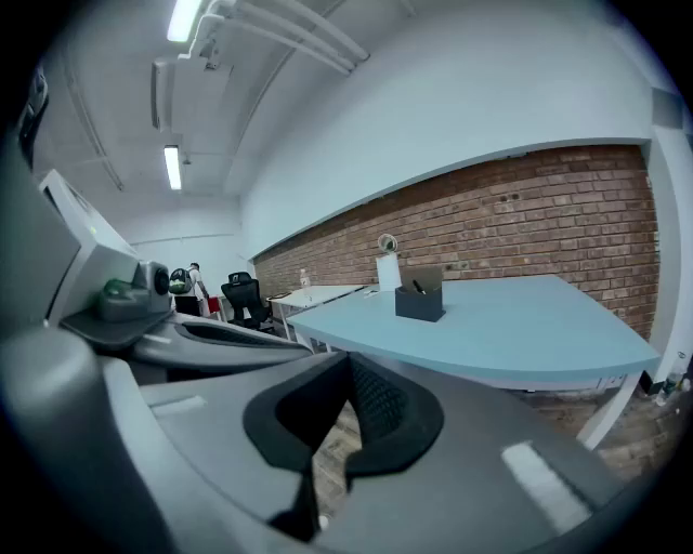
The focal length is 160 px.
Give the depth of the spot at pixel (491, 185) relative to the camera. Measure in centimeters. Roughly is fine. Don't use digits.
Sixty-five centimetres.
Quick one: depth of the spot at pixel (249, 356) (centimeters)? Roughly is fine. Don't use digits.
Eight centimetres.
What's the camera depth reading for the spot at pixel (210, 268) (centimeters)? Roughly is fine. Don't use digits.
Two hundred ninety-eight centimetres.
